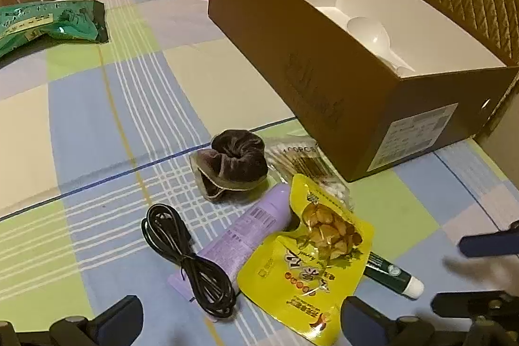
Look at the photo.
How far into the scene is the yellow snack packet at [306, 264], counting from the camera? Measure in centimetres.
about 23.7 centimetres
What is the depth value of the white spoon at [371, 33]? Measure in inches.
about 17.1 inches
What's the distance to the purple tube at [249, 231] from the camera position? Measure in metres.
about 0.242 metres
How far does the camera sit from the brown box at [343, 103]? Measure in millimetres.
about 272 millimetres
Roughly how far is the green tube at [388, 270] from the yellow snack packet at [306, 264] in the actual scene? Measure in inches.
about 2.6 inches
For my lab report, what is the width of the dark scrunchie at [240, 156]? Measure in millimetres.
about 59 millimetres
